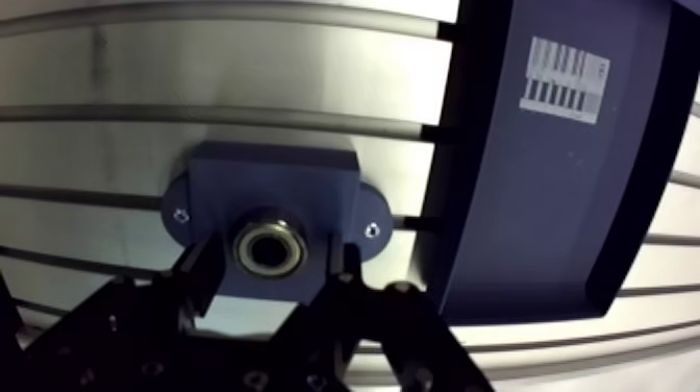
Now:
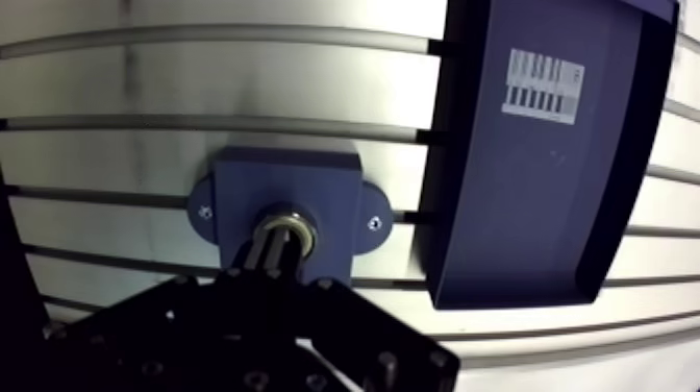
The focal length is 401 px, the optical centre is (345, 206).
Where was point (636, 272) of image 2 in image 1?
[648, 281]
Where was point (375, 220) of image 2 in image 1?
[372, 227]
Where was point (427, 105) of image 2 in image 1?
[435, 98]
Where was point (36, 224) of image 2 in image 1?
[5, 224]
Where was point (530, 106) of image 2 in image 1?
[550, 103]
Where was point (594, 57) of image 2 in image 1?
[620, 49]
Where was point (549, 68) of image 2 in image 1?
[572, 60]
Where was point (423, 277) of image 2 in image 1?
[424, 289]
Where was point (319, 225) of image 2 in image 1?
[308, 233]
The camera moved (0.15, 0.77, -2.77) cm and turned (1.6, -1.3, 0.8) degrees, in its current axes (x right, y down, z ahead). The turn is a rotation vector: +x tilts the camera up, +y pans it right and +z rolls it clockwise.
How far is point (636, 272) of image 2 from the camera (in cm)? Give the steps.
In image 1: (648, 281)
Lens distortion: too large to triangulate
Depth by eye ≈ 26.8 cm
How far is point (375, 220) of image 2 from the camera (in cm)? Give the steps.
In image 1: (372, 227)
Lens distortion: small
Corrected for the turn = (372, 227) rotated by (-1.6, 1.3, -0.8) degrees = (382, 238)
Shift in y = 238 - 220 = 18 px
Pixels from centre = 238 - 206 = 32 px
Depth = (focal length × move down - pixels from centre × move ahead) / shift = (401 × 0.77 - 32 × (-2.77)) / 18 = (308.77 - (-88.64)) / 18 = 397.41 / 18 = 22.1 cm
